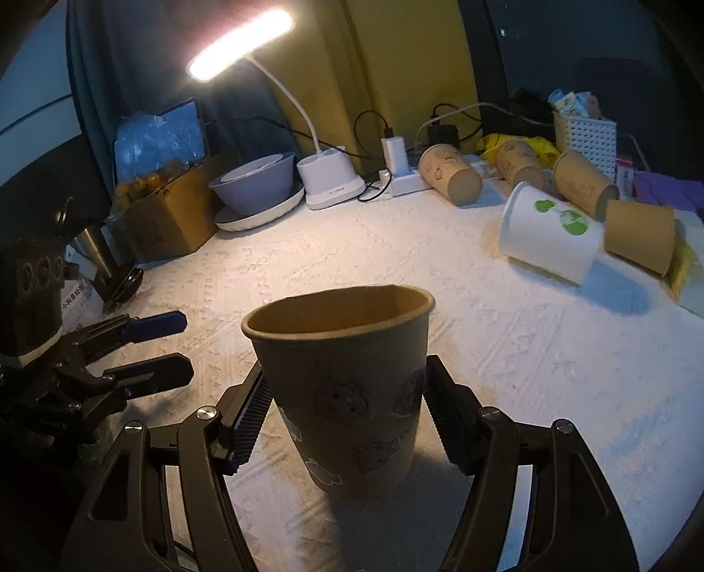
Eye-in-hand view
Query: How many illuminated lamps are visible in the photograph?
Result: One lamp.
Query: distance camera the cardboard box @ column 167, row 211
Result: 360 mm
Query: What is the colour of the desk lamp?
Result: The desk lamp is white.
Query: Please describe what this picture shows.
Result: A black gripper holds a brown paper cup above a table with a white covering, on which other paper cups lie on their sides near a lit lamp, bowls, a cardboard box and a white basket.
